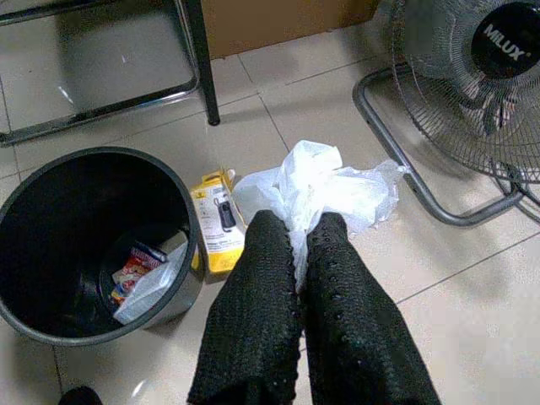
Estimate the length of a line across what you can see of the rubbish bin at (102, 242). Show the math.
Physical span ≈ 25.8 cm
Edges: (102, 148), (102, 342)
Apparent span = 342 - 148 = 194 px
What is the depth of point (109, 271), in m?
0.682
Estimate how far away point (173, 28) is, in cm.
94.5
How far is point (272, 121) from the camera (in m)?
0.847
